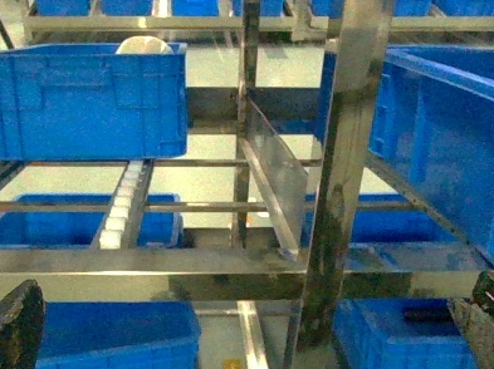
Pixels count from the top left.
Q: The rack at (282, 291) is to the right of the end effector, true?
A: yes
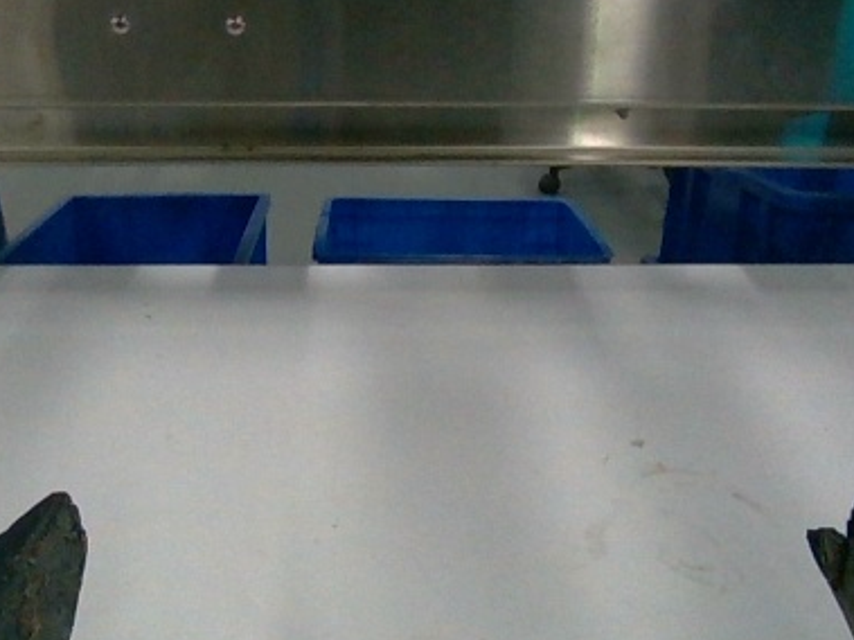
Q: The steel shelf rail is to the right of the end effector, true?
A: no
